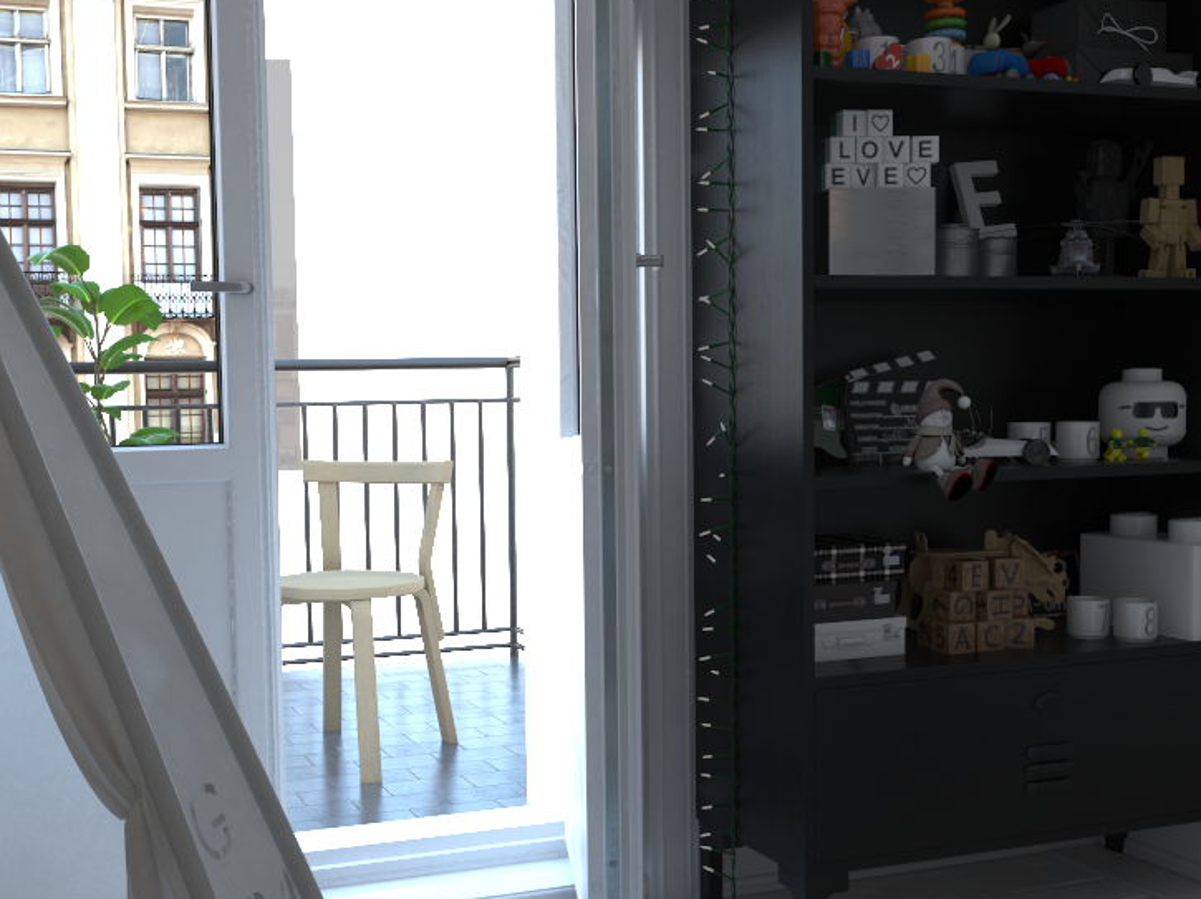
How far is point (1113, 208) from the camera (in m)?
2.550
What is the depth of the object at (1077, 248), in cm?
250.5
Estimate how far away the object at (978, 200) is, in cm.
263.2
